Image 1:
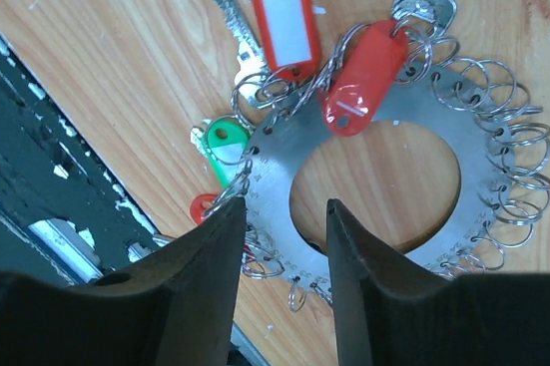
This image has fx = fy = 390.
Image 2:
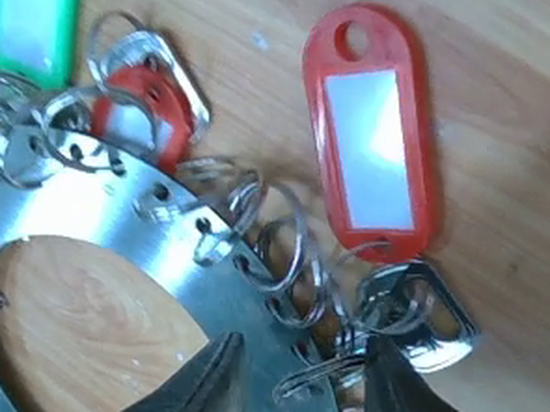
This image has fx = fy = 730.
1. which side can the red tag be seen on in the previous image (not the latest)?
Right.
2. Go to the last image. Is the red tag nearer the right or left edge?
Right.
